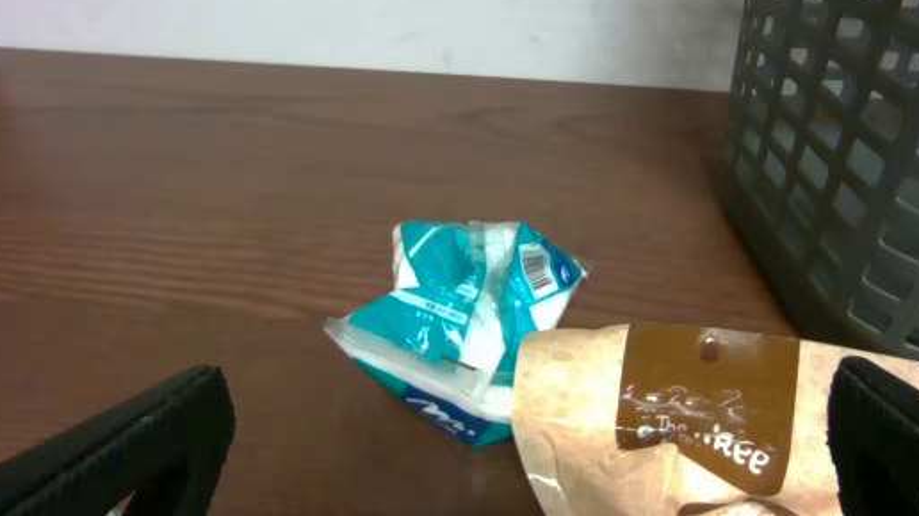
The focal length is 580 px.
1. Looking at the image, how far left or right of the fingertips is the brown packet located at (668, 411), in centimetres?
Right by 6.6 cm.
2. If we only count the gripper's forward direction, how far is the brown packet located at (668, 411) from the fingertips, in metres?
About 0.097 m.
